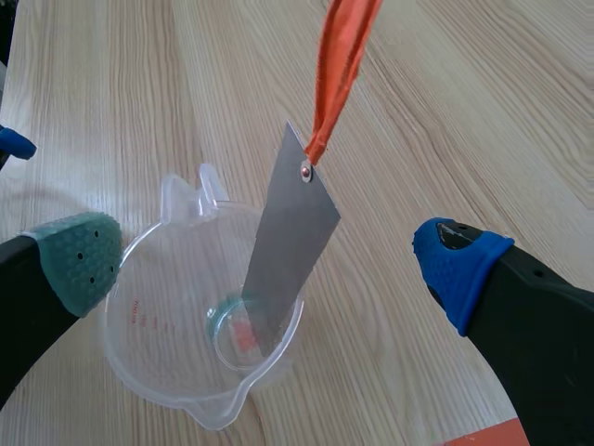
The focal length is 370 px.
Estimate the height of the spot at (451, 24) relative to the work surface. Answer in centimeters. 0.0
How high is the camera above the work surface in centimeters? 23.9
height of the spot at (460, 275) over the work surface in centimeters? 14.6
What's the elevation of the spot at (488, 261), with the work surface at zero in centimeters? 15.6
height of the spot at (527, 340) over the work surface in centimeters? 15.6
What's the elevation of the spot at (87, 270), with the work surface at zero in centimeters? 15.9
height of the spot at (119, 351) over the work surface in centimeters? 8.5
